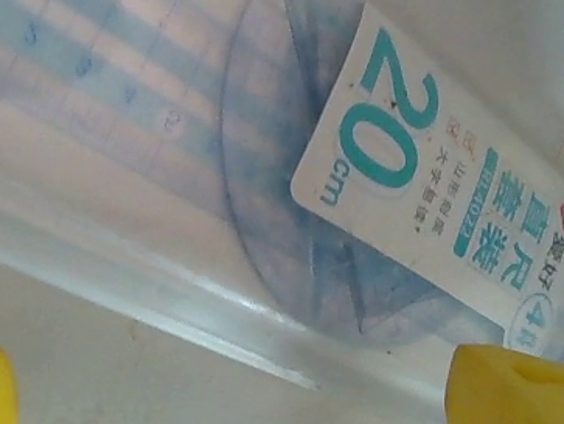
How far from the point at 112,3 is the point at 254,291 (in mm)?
66

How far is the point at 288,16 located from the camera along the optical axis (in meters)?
0.131

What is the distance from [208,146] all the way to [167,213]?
0.016 meters

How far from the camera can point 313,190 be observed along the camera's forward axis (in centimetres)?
13.6

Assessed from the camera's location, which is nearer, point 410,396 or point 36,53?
point 36,53

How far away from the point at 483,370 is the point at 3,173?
0.260ft

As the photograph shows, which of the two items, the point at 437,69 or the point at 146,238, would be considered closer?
the point at 146,238

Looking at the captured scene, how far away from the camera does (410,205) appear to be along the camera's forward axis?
156mm

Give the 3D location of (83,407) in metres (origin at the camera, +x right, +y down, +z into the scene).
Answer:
(-0.037, 0.036, 0.112)

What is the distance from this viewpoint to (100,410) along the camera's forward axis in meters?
0.115

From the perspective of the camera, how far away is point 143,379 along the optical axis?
0.392 feet

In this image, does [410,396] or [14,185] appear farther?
[410,396]

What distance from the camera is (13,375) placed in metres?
0.094

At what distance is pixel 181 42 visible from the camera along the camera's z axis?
0.379 feet

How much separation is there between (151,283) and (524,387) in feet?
0.220

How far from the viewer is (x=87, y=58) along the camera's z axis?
4.13 inches

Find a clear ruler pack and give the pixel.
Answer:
[188, 106]

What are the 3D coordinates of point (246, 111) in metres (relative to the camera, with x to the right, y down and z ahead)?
(-0.008, -0.021, 0.127)
